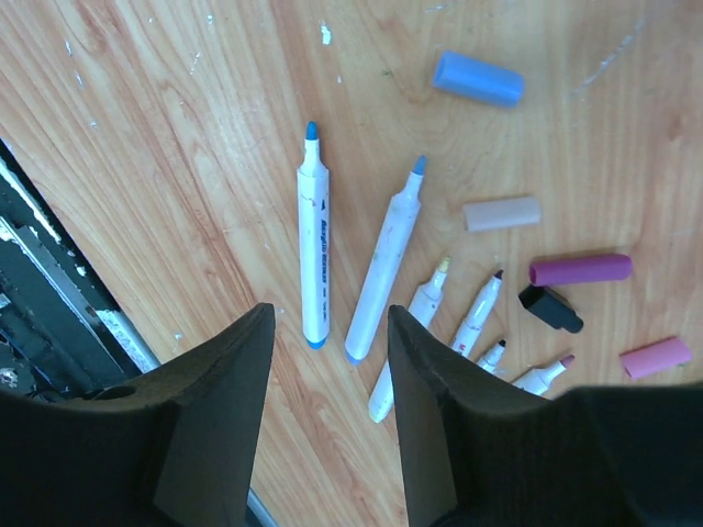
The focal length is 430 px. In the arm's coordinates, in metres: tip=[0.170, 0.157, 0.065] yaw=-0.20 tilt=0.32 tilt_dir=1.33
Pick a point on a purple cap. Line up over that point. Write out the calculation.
Purple cap: pixel (606, 268)
Going straight down, the gripper lands at: (332, 246)
Error right in the image ≈ 0.123 m
Error up in the image ≈ -0.008 m
Image right, in the arm's axes = (cos(yaw), sin(yaw)) = (cos(-0.20), sin(-0.20)) = (0.980, -0.199)
Image up, in the arm's axes = (-sin(yaw), cos(yaw)) = (0.199, 0.980)
Move = error right × image right + error up × image up = 0.123 × (0.980, -0.199) + (-0.008) × (0.199, 0.980) = (0.119, -0.032) m
Goal = tip + move = (0.170, 0.157) + (0.119, -0.032) = (0.289, 0.125) m
Length of the move = √(0.119² + (-0.032)²) = 0.123 m
Already lined up (within 0.02 m)? 0.123 ≥ 0.02, so no
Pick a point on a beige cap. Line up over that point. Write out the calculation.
Beige cap: pixel (519, 211)
Going straight down, the gripper lands at: (332, 246)
Error right in the image ≈ 0.078 m
Error up in the image ≈ 0.020 m
Image right, in the arm's axes = (cos(yaw), sin(yaw)) = (cos(-0.20), sin(-0.20)) = (0.980, -0.199)
Image up, in the arm's axes = (-sin(yaw), cos(yaw)) = (0.199, 0.980)
Move = error right × image right + error up × image up = 0.078 × (0.980, -0.199) + 0.020 × (0.199, 0.980) = (0.080, 0.004) m
Goal = tip + move = (0.170, 0.157) + (0.080, 0.004) = (0.250, 0.161) m
Length of the move = √(0.080² + 0.004²) = 0.080 m
Already lined up (within 0.02 m)? 0.080 ≥ 0.02, so no
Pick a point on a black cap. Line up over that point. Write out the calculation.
Black cap: pixel (543, 302)
Going straight down, the gripper lands at: (332, 246)
Error right in the image ≈ 0.097 m
Error up in the image ≈ -0.025 m
Image right, in the arm's axes = (cos(yaw), sin(yaw)) = (cos(-0.20), sin(-0.20)) = (0.980, -0.199)
Image up, in the arm's axes = (-sin(yaw), cos(yaw)) = (0.199, 0.980)
Move = error right × image right + error up × image up = 0.097 × (0.980, -0.199) + (-0.025) × (0.199, 0.980) = (0.090, -0.044) m
Goal = tip + move = (0.170, 0.157) + (0.090, -0.044) = (0.260, 0.113) m
Length of the move = √(0.090² + (-0.044)²) = 0.100 m
Already lined up (within 0.02 m)? 0.100 ≥ 0.02, so no
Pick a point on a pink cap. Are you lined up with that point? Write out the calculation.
Pink cap: pixel (645, 361)
Going straight down, the gripper lands at: (332, 246)
Error right in the image ≈ 0.165 m
Error up in the image ≈ -0.069 m
Image right, in the arm's axes = (cos(yaw), sin(yaw)) = (cos(-0.20), sin(-0.20)) = (0.980, -0.199)
Image up, in the arm's axes = (-sin(yaw), cos(yaw)) = (0.199, 0.980)
Move = error right × image right + error up × image up = 0.165 × (0.980, -0.199) + (-0.069) × (0.199, 0.980) = (0.148, -0.100) m
Goal = tip + move = (0.170, 0.157) + (0.148, -0.100) = (0.318, 0.057) m
Length of the move = √(0.148² + (-0.100)²) = 0.179 m
Lined up (within 0.02 m)? 0.179 ≥ 0.02, so no
